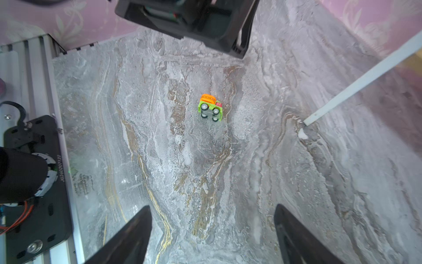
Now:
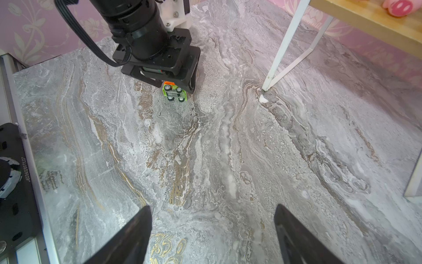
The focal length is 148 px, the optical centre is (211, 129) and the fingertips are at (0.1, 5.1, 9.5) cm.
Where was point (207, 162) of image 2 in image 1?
[234, 197]
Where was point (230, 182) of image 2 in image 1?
[255, 225]
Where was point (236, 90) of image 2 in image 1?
[274, 118]
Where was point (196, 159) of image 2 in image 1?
[223, 191]
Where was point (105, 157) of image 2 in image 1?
[134, 170]
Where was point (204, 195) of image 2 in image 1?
[228, 233]
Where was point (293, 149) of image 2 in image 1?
[328, 201]
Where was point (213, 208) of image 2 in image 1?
[235, 249]
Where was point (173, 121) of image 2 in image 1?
[204, 143]
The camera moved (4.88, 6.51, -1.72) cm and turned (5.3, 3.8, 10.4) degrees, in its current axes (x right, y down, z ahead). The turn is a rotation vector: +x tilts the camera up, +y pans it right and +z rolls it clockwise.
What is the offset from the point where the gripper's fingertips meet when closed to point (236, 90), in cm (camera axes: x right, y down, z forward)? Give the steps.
In image 1: (274, 118)
Lens distortion: small, but non-square pixels can throw off triangulation
Depth ≈ 32.3 cm
Right of the camera ≈ 5.5 cm
Down from the camera ≈ -8.0 cm
Offset = (right, down, depth) − fingertips = (5.5, -8.0, 32.3) − (0.1, 5.1, 9.5) = (5.4, -13.1, 22.8) cm
If I closed now, would that point be between the fingertips? no
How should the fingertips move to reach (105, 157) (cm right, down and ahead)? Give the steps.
In image 1: (134, 170)
Lens distortion: small
Corrected for the turn = (134, 170) rotated by (-5.3, -3.8, -10.4) degrees = (129, 202)
Parallax in y = 202 − 157 = 45 px
Pixels from centre = 202 − 129 = 73 px
Depth = (focal length × move down − pixels from centre × move ahead) ÷ parallax = (148 × 6.51 − 73 × (-1.72)) ÷ 45 = (963.48 − (-125.56)) ÷ 45 = 1089.04 ÷ 45 = 24.2 cm
Right of the camera ≈ -17.4 cm
Down from the camera ≈ 4.2 cm
Offset = (right, down, depth) − fingertips = (-17.4, 4.2, 24.2) − (0.1, 5.1, 9.5) = (-17.5, -0.9, 14.7) cm
If I closed now, would that point be between the fingertips? no
